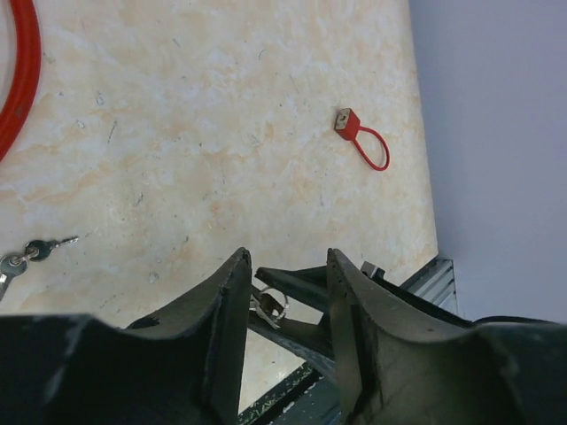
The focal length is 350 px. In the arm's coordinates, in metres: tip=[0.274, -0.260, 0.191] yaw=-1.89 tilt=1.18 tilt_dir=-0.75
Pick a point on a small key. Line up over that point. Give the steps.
Small key: pixel (44, 247)
Going straight down, the gripper lands at: (134, 258)
Offset right in the picture ≈ -0.061 m
Offset up in the picture ≈ 0.007 m
Picture right, in the arm's axes = (cos(yaw), sin(yaw)) = (cos(-1.89), sin(-1.89)) = (-0.314, -0.949)
Picture up, in the arm's axes = (-sin(yaw), cos(yaw)) = (0.949, -0.314)
Move = offset right × picture right + offset up × picture up = -0.061 × (-0.314, -0.949) + 0.007 × (0.949, -0.314) = (0.026, 0.056) m
New position = tip + move = (0.274, -0.260) + (0.026, 0.056) = (0.300, -0.204) m
Length of the move = √(0.026² + 0.056²) = 0.062 m
Lined up before moving (within 0.02 m)? 0.062 ≥ 0.02, so no
